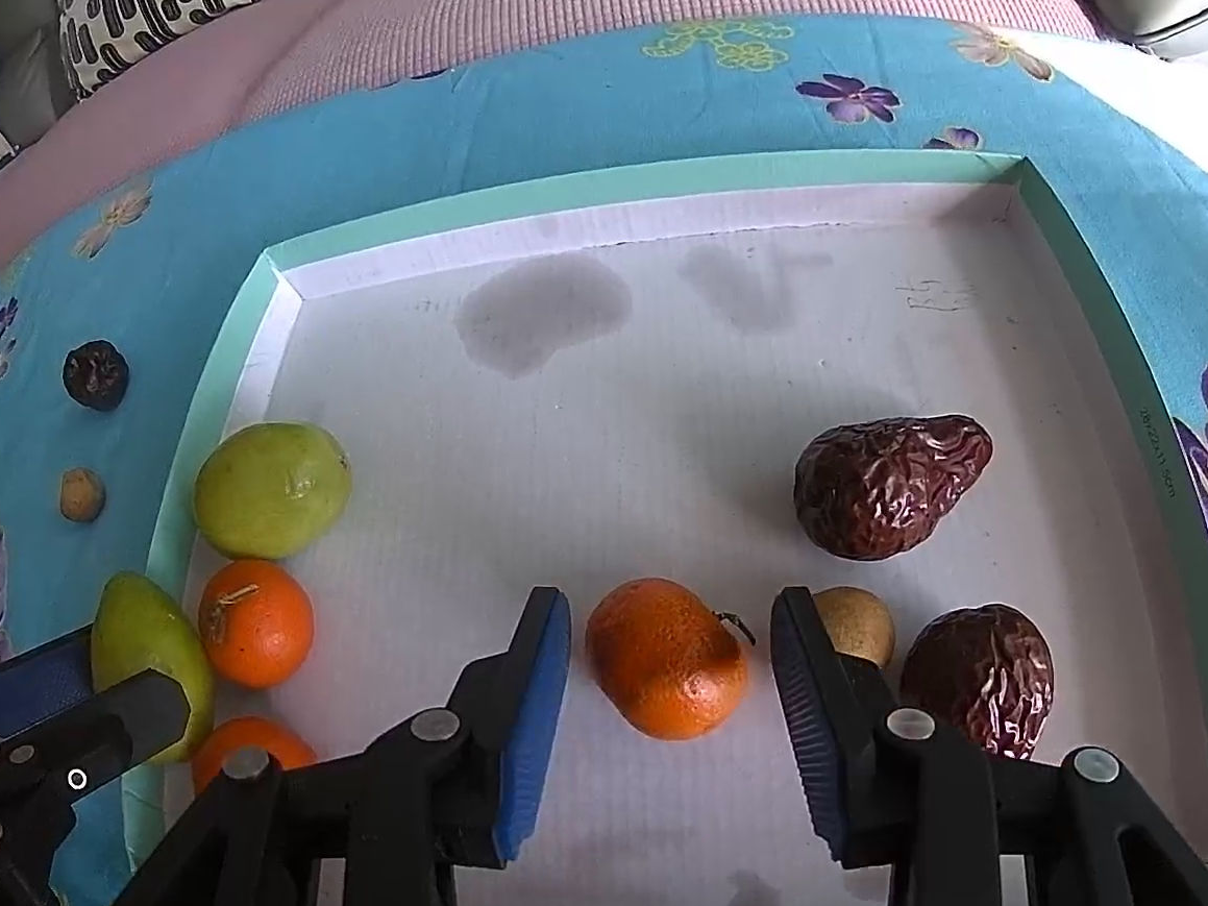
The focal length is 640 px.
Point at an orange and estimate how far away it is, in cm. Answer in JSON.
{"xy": [669, 671], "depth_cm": 11.8}
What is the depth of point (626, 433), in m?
0.180
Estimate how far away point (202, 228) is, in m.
0.278
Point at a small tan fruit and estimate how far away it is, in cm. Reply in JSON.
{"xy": [862, 625], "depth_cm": 12.6}
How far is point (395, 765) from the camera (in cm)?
6.9
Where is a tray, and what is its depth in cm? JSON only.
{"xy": [1102, 309], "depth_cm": 15.7}
